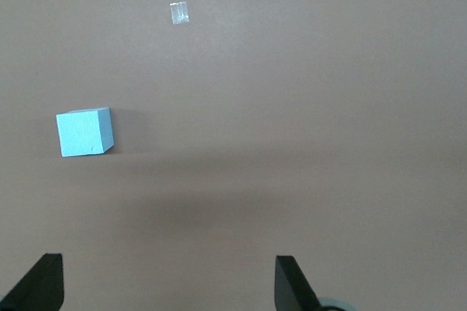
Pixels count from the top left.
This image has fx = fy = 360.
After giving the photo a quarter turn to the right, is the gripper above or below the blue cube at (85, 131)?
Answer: Below
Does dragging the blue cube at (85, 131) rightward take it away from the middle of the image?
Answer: No
